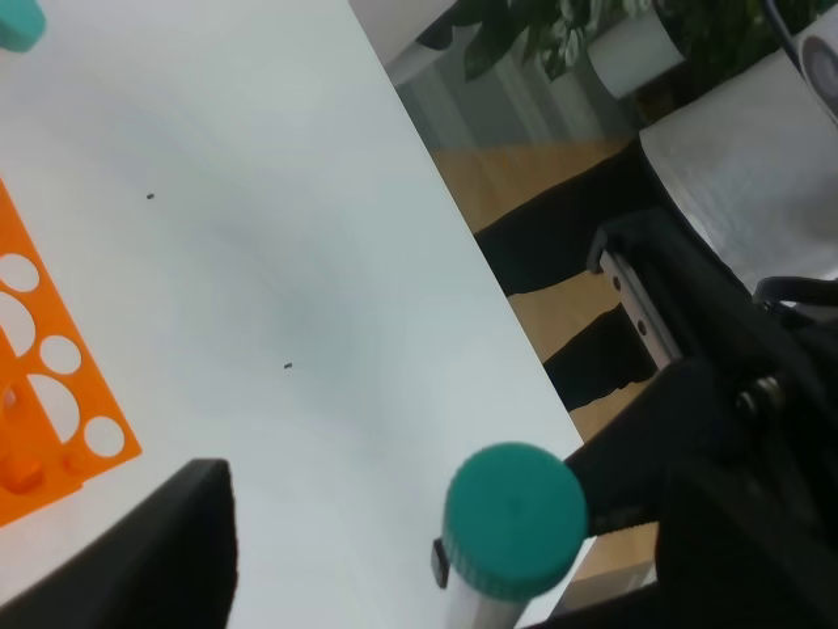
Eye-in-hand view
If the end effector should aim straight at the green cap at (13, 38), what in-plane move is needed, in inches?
left: 7.9 inches / up: 1.9 inches
